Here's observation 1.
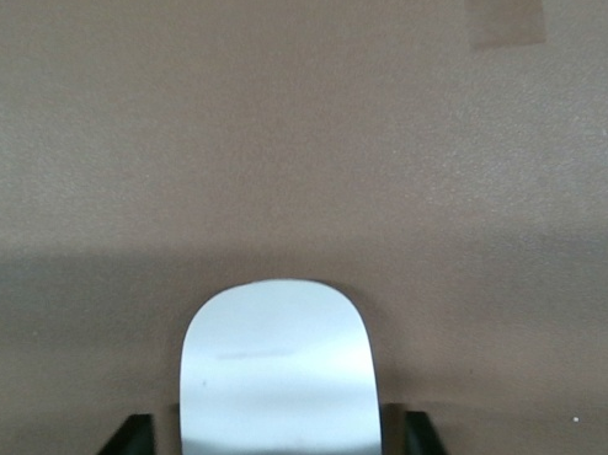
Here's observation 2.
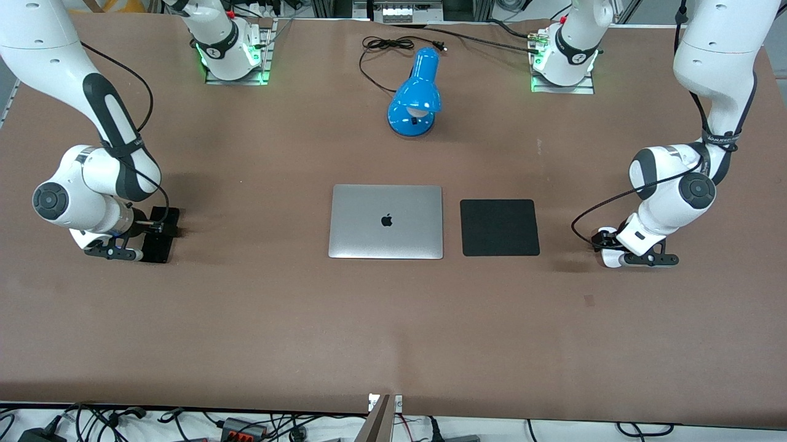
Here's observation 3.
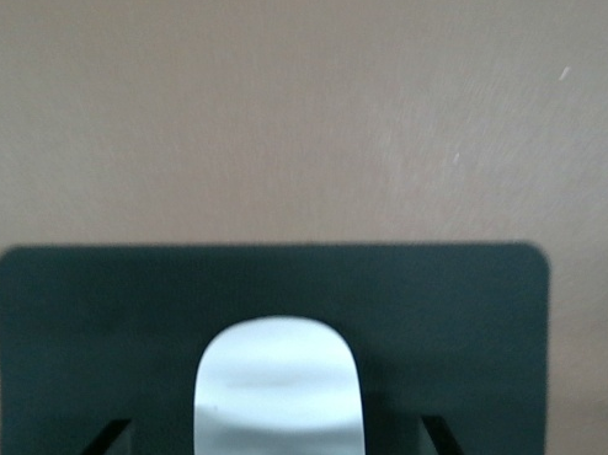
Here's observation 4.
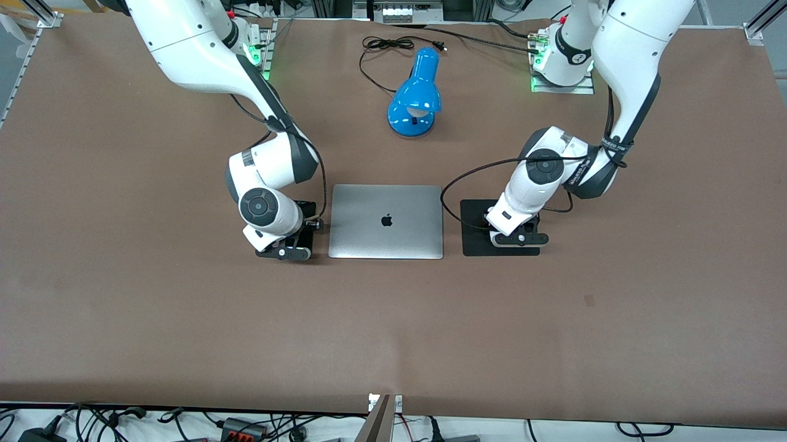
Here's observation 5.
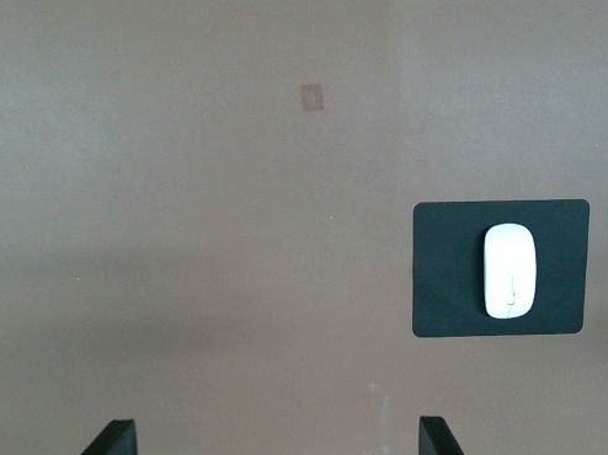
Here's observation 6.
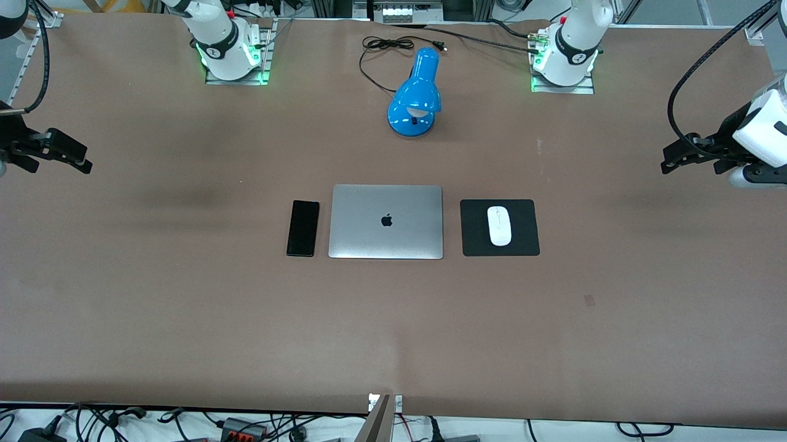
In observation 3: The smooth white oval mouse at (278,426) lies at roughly 6.3 inches from the camera.
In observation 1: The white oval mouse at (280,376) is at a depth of 5.5 inches.
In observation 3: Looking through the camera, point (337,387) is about 6.5 inches away.
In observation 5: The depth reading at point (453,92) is 21.1 inches.
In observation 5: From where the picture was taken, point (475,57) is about 20.9 inches away.
